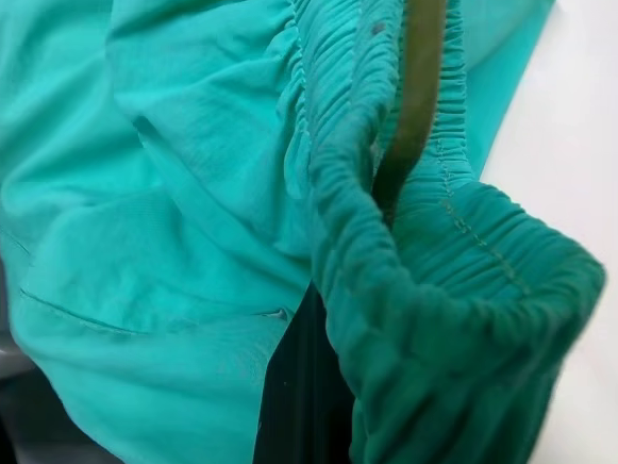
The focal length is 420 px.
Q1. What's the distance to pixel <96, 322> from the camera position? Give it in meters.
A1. 0.110 m.

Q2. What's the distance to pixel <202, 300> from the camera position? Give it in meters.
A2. 0.108 m.

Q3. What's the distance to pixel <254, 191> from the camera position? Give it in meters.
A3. 0.101 m.

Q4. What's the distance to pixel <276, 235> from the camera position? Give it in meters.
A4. 0.101 m.

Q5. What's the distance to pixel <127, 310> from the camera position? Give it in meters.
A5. 0.109 m.

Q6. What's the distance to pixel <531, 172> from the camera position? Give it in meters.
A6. 0.185 m.

